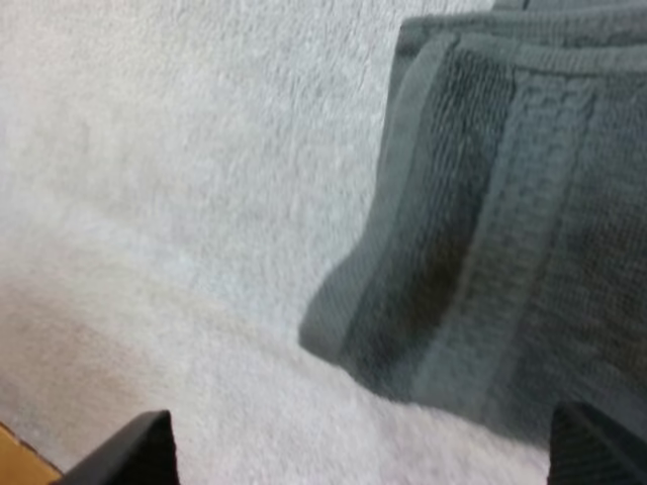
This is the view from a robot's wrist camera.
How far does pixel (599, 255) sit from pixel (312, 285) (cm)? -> I get 15.5 centimetres.
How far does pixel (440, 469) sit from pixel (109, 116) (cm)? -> I get 30.6 centimetres.
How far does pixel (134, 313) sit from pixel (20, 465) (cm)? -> I get 22.5 centimetres.
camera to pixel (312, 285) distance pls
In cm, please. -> Pixel (312, 285) sits about 33.7 centimetres away.
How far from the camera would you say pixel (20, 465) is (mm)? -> About 537 millimetres.
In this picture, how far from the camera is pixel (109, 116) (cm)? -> Approximately 41.8 centimetres.
